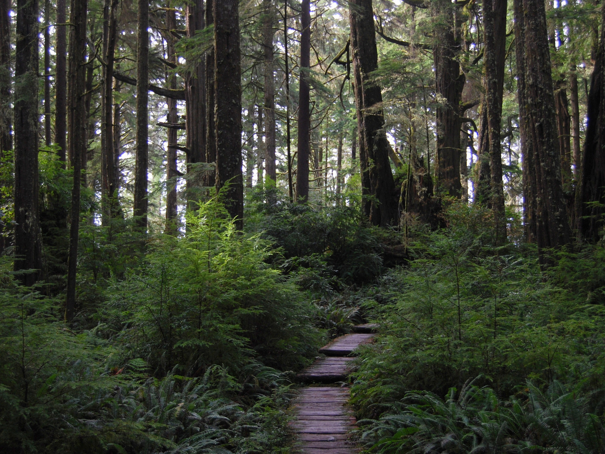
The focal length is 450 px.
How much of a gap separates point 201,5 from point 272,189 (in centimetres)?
788

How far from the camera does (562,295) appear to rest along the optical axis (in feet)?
21.6

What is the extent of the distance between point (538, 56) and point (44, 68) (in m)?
21.1

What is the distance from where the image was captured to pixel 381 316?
687 centimetres

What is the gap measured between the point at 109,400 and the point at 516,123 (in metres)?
34.4

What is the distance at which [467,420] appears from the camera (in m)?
3.47

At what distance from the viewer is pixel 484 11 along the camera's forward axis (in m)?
13.6

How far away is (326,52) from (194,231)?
67.4ft

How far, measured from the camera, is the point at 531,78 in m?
9.75

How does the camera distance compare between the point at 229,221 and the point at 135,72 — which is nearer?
the point at 229,221

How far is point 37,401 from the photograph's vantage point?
3.41 metres

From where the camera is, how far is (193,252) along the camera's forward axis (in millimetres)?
5850

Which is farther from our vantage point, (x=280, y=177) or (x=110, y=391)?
(x=280, y=177)

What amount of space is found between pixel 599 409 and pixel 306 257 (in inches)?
290

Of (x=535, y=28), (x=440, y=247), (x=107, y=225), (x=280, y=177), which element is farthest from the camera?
(x=280, y=177)

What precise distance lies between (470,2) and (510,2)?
7.12m

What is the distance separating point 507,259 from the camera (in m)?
9.24

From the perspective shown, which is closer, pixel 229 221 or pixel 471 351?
pixel 471 351

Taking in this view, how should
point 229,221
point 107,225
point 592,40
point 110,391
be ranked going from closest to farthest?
point 110,391
point 229,221
point 107,225
point 592,40

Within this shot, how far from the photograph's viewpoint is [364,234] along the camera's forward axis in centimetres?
1289

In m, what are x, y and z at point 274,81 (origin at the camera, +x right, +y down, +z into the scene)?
(-1.35, -6.90, 21.49)

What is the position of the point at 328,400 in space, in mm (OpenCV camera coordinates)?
(289, 1951, 5089)

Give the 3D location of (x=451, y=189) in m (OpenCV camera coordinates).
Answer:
(4.90, -1.22, 14.89)
